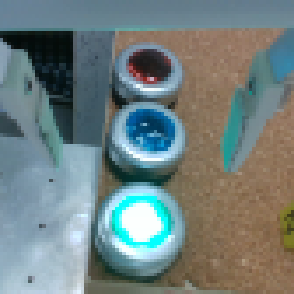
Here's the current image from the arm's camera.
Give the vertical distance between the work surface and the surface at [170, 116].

4.2 cm

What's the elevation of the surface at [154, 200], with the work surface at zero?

3.6 cm

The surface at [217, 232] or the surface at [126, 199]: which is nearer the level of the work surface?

the surface at [217, 232]

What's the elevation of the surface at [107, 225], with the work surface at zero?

3.6 cm

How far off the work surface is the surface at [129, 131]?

4.2 cm

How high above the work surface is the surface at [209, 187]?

0.0 cm

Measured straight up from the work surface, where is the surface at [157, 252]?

3.5 cm

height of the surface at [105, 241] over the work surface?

3.3 cm

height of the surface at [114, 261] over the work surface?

2.6 cm

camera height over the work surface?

28.8 cm

